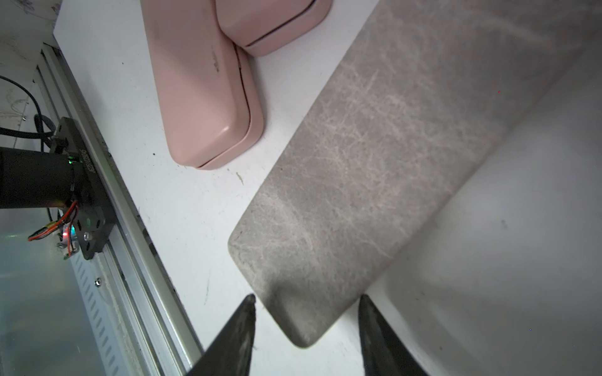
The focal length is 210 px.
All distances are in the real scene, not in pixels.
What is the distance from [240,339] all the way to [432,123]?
98mm

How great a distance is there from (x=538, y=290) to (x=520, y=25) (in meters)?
0.093

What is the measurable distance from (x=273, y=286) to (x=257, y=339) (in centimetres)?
7.2

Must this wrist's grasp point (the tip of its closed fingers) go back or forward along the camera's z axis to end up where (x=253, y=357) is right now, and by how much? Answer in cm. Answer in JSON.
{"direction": "forward", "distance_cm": 5.2}

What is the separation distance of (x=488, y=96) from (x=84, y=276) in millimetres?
398

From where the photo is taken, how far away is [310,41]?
0.133 meters

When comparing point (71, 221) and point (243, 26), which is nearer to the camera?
point (243, 26)

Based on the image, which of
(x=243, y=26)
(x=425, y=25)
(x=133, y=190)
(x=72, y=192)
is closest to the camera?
(x=425, y=25)

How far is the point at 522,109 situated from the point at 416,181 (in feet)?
0.115

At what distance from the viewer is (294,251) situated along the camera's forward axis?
0.096 m

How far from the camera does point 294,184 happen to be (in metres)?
0.098

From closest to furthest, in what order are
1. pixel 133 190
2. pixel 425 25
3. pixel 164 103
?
pixel 425 25 < pixel 164 103 < pixel 133 190

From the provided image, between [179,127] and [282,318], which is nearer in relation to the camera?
[282,318]

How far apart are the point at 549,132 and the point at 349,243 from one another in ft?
0.300

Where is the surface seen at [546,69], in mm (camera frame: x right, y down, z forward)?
(73, -33, 62)

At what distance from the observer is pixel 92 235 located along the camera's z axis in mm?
235

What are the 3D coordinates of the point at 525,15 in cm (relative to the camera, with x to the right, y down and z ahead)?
(7.0, -5.0, 6.5)

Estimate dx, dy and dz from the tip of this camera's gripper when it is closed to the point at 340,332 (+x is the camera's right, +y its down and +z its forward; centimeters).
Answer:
(2.2, 2.7, 2.6)

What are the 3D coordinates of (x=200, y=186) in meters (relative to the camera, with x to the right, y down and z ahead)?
(-0.084, 0.000, 0.177)

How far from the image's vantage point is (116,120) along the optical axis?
249mm

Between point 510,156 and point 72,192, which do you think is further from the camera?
point 72,192

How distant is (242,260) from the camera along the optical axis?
0.110 m

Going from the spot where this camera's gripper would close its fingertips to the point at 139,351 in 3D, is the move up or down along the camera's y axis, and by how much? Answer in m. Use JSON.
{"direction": "down", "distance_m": 0.096}

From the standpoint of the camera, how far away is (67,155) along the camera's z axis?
0.872ft

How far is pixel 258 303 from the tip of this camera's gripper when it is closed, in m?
0.064

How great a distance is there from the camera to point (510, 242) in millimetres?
90

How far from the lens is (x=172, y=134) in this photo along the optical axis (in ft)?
0.474
